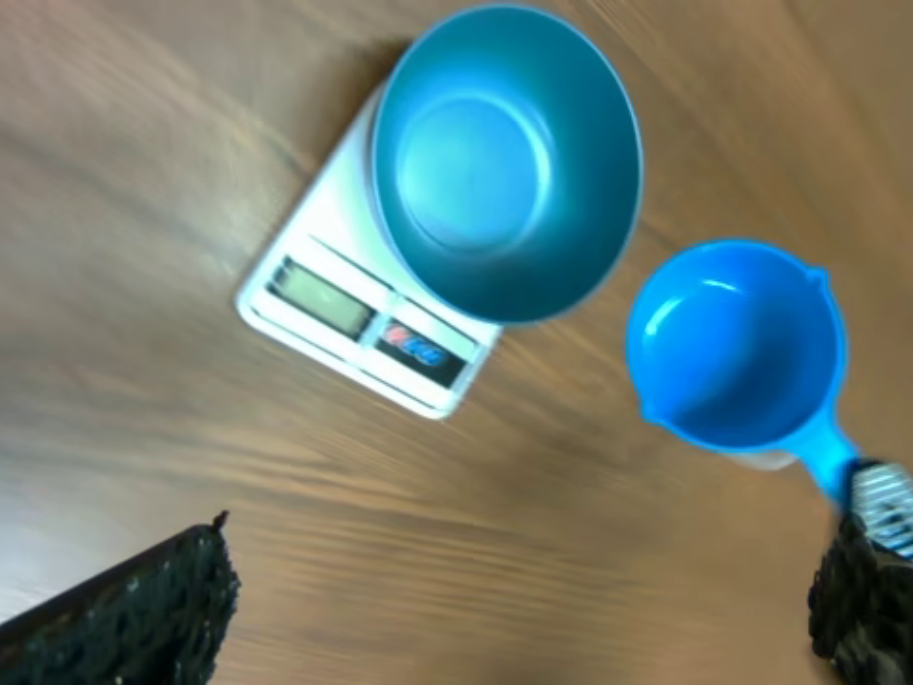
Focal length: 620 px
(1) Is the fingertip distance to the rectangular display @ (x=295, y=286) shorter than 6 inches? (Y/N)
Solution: N
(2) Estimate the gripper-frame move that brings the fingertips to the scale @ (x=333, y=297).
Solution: 4.8 inches left / 2.7 inches down / 10.9 inches forward
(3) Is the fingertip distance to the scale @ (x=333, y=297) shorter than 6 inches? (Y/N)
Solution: N
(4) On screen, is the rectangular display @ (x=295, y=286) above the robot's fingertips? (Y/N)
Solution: Y
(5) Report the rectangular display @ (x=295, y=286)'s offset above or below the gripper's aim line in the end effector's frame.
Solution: 2.2 inches down
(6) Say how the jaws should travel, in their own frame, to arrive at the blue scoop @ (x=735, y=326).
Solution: 3.5 inches right / 1.7 inches down / 7.2 inches forward
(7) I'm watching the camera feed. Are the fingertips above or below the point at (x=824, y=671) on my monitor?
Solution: above
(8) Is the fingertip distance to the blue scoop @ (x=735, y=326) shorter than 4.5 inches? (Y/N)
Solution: N
